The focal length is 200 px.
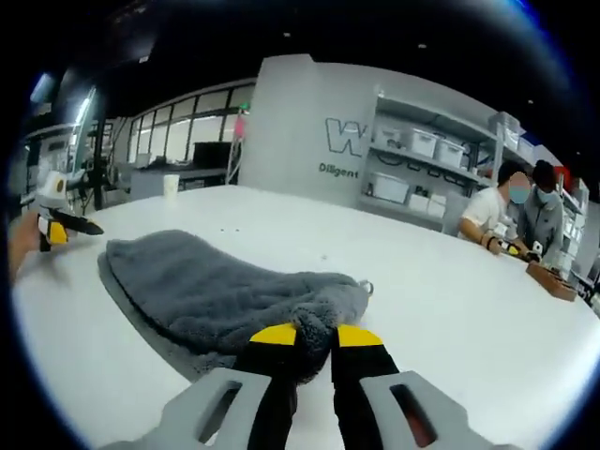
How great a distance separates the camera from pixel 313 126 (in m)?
2.405

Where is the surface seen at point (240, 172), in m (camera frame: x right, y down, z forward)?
(-1.039, -0.895, 2.739)

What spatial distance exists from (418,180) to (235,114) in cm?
334.3

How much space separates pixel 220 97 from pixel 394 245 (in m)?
4.308

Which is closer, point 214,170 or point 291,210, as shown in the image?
point 291,210

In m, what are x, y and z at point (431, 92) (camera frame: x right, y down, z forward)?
(1.670, -1.936, 1.826)

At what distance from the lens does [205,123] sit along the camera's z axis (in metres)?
3.286

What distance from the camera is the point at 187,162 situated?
8.480 ft

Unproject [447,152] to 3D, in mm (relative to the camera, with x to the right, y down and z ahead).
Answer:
(1384, -814, 1529)

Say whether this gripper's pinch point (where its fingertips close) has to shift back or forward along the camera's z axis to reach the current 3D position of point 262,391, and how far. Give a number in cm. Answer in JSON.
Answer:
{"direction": "back", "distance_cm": 7.8}

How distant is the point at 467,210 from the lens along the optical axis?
37.09 inches

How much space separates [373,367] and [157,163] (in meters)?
3.079

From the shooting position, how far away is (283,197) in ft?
3.018

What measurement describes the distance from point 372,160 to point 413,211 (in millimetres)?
874

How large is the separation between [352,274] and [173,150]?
5.146 meters

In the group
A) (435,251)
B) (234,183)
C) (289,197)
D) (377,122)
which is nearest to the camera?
(435,251)

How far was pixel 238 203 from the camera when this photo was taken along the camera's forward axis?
67.1 cm

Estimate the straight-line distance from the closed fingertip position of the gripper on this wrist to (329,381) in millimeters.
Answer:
68

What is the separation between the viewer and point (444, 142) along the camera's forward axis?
4.936ft

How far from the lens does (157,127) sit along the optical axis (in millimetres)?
3623

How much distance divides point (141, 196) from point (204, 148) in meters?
1.728

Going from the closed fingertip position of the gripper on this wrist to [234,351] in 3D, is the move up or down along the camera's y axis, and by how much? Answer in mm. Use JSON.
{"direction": "down", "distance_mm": 36}

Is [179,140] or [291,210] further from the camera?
[179,140]

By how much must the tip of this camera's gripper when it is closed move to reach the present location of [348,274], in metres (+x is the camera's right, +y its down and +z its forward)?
(0.053, 0.014, 0.199)

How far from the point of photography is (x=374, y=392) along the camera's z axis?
49mm

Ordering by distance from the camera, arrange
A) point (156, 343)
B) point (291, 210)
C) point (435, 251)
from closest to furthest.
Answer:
point (156, 343) < point (435, 251) < point (291, 210)

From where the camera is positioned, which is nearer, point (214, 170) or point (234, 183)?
point (214, 170)
